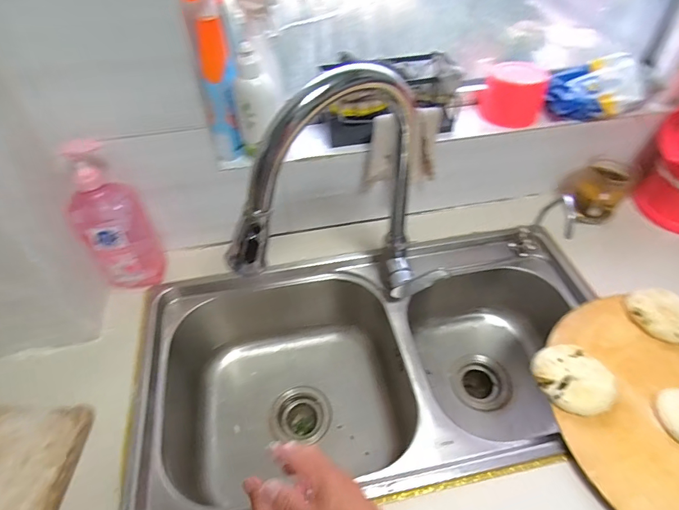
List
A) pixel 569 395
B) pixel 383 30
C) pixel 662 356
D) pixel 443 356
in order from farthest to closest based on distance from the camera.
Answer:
pixel 443 356 → pixel 383 30 → pixel 662 356 → pixel 569 395

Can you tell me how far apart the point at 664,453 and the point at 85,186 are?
861 millimetres

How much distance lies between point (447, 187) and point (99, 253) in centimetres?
66.7

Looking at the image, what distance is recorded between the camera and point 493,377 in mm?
794

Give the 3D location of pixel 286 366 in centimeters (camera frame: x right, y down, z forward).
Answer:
(-10.6, 22.3, 84.1)

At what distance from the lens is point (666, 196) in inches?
30.95

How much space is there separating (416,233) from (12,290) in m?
0.651

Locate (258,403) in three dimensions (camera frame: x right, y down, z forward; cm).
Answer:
(-15.4, 28.3, 80.0)

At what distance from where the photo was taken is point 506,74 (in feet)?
2.401

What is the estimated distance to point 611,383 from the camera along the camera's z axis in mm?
575

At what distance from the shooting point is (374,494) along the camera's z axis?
0.503 m

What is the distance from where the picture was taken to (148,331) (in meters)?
0.672

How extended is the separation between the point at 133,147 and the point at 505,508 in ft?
2.291

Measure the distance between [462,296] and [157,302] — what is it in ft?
1.870

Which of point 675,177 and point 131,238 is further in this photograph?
point 675,177

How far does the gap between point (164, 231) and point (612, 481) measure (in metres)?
0.738

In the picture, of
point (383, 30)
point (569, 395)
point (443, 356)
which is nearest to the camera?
point (569, 395)

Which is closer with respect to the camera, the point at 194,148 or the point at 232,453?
the point at 194,148

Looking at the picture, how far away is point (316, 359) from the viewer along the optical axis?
2.808 feet

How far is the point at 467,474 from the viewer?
0.528m

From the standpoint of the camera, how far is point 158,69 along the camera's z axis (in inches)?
22.88

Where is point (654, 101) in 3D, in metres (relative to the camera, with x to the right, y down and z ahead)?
(0.594, -0.289, 0.789)
